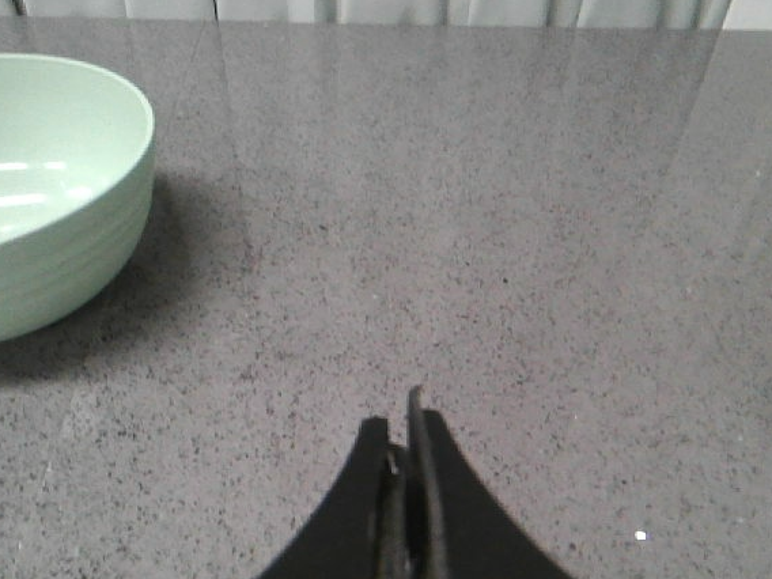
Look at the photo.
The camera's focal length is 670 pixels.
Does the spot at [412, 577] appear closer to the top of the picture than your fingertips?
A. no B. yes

A

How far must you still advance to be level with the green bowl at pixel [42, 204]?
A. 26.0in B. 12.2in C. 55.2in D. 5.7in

B

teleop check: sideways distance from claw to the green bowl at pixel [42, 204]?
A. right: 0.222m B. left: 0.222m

B

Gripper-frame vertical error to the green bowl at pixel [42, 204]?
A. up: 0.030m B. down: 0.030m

B

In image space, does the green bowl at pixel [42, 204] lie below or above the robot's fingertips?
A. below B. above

B

